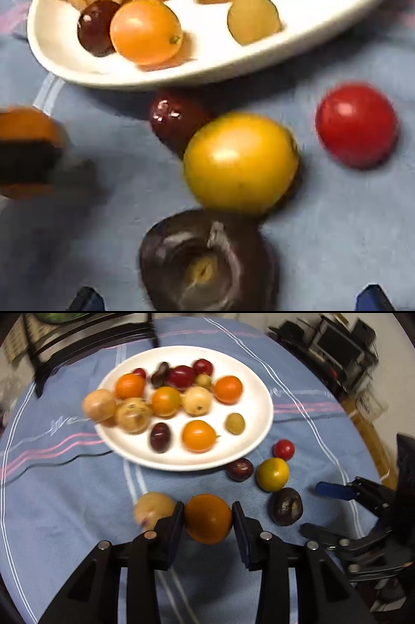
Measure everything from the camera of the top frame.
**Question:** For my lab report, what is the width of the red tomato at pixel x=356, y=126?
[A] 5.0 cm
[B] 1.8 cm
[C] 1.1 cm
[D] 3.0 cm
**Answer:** D

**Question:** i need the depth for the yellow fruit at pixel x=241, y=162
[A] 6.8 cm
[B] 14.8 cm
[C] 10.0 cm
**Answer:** B

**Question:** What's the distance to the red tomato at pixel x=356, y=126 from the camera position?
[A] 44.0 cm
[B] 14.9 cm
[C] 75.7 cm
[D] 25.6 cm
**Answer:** B

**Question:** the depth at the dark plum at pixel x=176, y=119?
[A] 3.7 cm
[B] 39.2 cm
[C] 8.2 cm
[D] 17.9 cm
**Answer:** D

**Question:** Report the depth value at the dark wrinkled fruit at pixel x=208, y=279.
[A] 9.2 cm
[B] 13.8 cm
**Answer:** B

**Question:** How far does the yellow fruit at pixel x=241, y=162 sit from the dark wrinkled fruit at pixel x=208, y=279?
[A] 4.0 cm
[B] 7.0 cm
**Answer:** A

